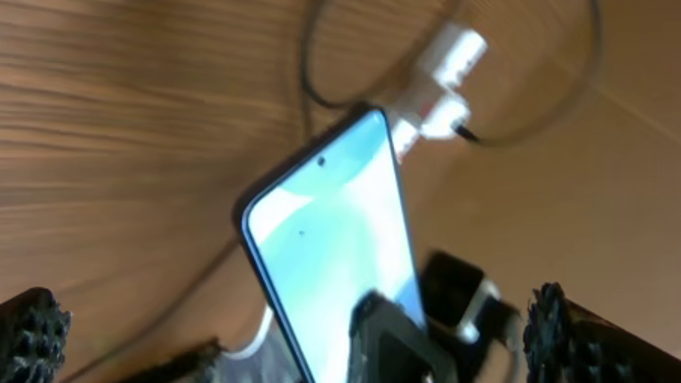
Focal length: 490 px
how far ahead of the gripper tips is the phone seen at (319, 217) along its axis 0.077m
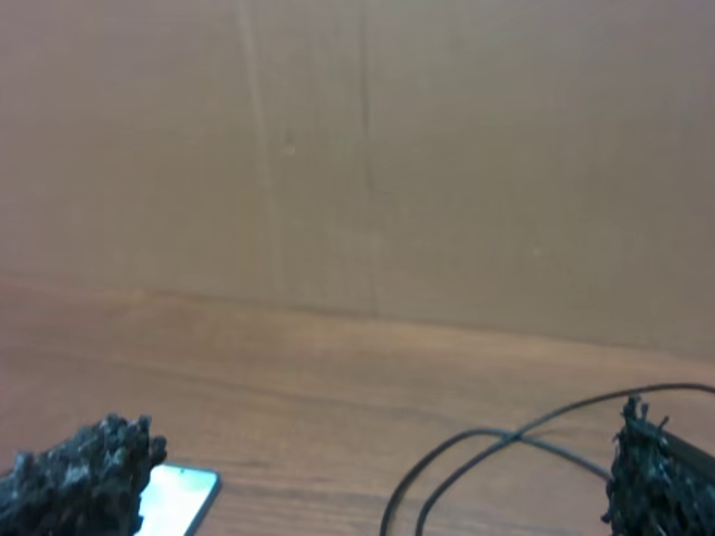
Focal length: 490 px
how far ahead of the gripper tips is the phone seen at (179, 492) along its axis 0.219m
